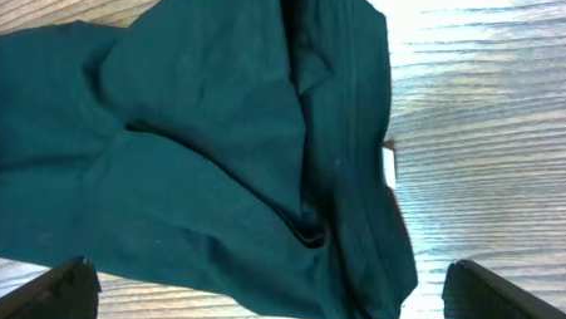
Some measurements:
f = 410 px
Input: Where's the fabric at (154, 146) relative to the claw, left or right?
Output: left
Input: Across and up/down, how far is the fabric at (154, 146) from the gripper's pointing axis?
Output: left 8.4 cm, down 6.0 cm
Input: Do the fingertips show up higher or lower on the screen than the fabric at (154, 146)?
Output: lower
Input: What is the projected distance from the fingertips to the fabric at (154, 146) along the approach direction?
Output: 18.9 cm
